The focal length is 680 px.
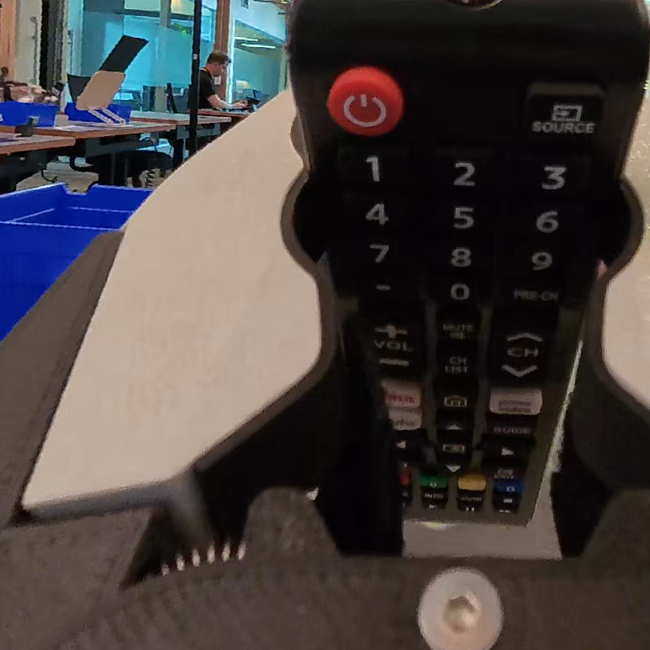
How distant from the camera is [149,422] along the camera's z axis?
76 millimetres

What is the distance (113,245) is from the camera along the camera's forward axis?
3.75 inches

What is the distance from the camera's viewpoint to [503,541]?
0.367 meters

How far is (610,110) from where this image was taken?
3.14 inches

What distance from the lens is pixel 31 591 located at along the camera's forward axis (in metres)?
0.067

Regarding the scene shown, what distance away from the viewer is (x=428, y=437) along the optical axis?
137 mm

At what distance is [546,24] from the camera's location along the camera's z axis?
75mm

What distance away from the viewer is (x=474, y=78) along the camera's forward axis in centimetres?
8.1

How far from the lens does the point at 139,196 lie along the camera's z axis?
760 millimetres
